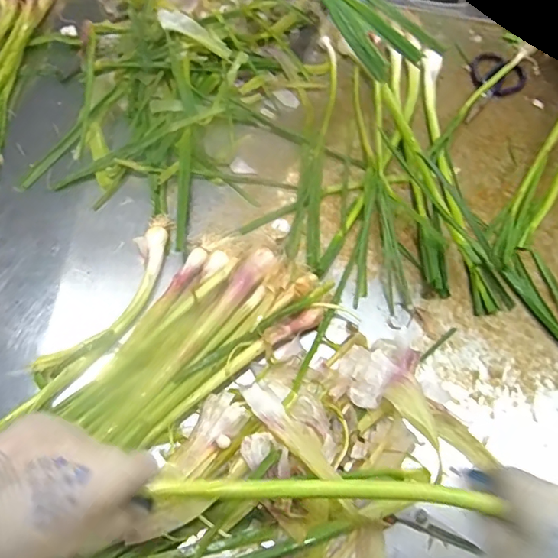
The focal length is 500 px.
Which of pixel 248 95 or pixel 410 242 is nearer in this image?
pixel 410 242

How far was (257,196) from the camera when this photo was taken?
2.473 feet

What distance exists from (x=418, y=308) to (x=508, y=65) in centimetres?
52.8

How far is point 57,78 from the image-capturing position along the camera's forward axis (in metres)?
0.835

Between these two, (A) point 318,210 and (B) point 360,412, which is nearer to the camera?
(B) point 360,412

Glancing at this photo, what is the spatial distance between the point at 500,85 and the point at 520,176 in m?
0.198

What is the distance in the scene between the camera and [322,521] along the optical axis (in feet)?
1.688

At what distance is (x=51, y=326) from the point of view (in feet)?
2.076

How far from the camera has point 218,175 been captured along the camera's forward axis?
75.9 centimetres

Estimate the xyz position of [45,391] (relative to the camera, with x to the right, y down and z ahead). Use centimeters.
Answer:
(-27.4, 13.2, 58.6)

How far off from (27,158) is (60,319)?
27.1 cm

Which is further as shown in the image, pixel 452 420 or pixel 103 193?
pixel 103 193

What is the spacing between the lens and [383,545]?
525 mm

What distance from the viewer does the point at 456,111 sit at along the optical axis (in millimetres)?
853

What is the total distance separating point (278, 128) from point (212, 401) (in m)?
0.462

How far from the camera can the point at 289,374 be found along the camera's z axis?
0.600 m

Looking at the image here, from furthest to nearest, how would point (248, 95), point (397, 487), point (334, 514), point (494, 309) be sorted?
point (248, 95)
point (494, 309)
point (334, 514)
point (397, 487)

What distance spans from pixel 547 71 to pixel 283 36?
49.7cm

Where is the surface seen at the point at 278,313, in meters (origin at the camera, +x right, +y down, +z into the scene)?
(0.000, 0.042, 0.617)

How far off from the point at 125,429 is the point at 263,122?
1.715 ft

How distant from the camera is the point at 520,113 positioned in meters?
0.864

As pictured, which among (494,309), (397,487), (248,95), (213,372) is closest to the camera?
(397,487)

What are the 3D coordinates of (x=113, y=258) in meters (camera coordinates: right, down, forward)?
(-0.227, -0.028, 0.687)
